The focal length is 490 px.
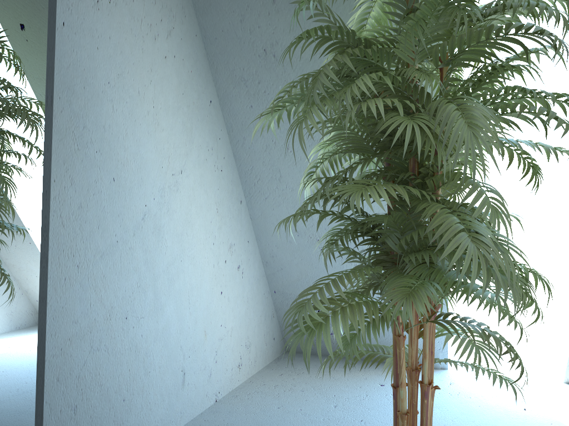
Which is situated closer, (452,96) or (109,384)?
(452,96)

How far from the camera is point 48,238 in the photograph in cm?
149

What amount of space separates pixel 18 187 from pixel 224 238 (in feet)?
4.26

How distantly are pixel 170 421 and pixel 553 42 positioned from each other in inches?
78.2

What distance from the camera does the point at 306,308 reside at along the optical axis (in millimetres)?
1167

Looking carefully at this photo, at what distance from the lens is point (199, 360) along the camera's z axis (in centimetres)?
237

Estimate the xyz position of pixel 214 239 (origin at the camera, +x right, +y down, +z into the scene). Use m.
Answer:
(-0.35, 0.14, 2.51)

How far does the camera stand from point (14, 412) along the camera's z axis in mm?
1403

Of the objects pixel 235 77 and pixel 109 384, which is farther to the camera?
pixel 235 77

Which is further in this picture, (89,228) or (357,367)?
(357,367)

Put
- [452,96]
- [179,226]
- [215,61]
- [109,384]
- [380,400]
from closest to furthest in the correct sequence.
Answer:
[452,96]
[109,384]
[179,226]
[215,61]
[380,400]

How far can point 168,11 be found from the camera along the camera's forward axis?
2.08 metres

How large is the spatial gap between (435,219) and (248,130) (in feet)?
5.26

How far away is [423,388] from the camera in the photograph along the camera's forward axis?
4.72ft

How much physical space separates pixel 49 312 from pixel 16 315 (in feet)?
0.34

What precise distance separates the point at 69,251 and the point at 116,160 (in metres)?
0.39

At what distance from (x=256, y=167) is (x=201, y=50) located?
0.68 m

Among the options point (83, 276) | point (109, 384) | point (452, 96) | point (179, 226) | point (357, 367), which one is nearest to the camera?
point (452, 96)

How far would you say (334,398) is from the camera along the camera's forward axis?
264cm

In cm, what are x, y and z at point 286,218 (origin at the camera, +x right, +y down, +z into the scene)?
(1, 2, 161)

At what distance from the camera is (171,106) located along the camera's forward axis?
2110 mm

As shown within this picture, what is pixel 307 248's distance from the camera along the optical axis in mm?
2942

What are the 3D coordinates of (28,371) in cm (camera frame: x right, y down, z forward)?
(-75, 47, 145)
